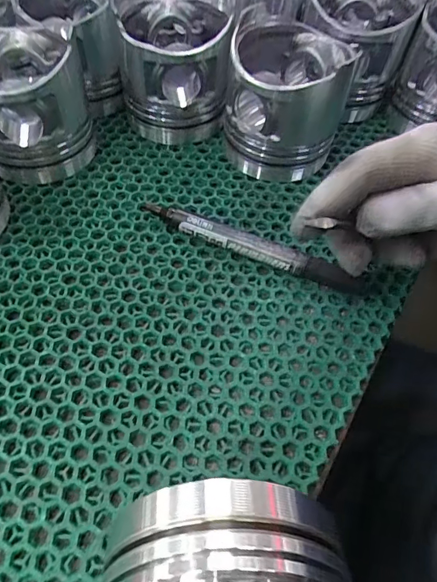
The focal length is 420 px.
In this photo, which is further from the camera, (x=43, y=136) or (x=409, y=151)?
(x=43, y=136)

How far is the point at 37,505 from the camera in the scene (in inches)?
7.89

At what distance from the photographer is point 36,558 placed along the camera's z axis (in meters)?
0.187

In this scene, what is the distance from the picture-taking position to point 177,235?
0.307m

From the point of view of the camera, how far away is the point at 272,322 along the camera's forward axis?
27.4cm

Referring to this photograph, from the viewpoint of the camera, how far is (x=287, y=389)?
0.246 m

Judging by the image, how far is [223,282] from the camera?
0.289 metres

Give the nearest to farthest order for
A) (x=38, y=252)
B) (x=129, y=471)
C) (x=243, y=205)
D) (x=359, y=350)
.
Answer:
(x=129, y=471) → (x=359, y=350) → (x=38, y=252) → (x=243, y=205)

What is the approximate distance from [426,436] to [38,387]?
321mm

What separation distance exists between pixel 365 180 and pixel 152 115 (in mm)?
203

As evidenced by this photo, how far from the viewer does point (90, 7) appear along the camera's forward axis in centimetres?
36.0

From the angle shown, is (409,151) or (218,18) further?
(218,18)

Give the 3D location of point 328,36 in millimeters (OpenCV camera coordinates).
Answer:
(81, -188, 332)

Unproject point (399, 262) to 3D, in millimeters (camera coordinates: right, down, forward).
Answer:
(106, -16, 253)

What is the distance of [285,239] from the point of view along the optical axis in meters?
0.315

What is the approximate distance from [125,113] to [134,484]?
30.9 centimetres

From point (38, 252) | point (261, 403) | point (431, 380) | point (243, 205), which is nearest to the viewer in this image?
point (261, 403)

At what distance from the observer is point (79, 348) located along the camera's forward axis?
25.3 cm

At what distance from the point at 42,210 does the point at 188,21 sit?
19.5 centimetres

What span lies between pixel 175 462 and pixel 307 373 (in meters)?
0.095

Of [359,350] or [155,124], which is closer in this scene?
[359,350]

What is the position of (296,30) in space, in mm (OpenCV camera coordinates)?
(58, -195, 335)

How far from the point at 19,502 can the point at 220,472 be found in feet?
0.341
